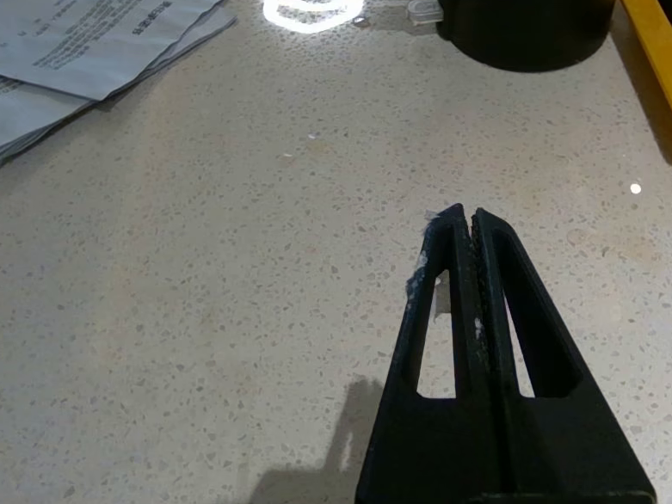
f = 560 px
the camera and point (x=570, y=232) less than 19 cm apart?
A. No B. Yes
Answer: A
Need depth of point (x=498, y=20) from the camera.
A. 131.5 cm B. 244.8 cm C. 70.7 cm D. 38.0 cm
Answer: D
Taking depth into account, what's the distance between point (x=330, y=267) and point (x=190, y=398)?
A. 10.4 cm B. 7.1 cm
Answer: A
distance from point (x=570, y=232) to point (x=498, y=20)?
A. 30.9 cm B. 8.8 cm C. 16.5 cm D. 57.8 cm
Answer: C
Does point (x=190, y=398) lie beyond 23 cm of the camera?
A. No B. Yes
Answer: B
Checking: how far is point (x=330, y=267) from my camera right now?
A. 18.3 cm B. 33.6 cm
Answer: B
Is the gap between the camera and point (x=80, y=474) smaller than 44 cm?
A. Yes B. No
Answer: A
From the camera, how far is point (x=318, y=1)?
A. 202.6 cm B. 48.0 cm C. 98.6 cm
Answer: B
